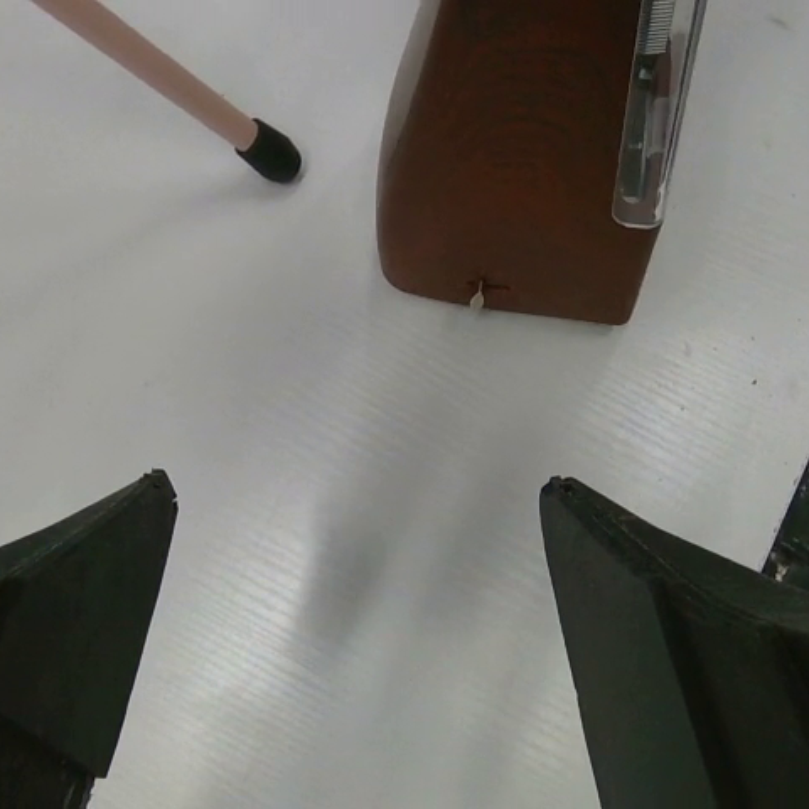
the brown metronome left or right of hand:
right
TCP approach offset of the brown metronome (centimetres):
11
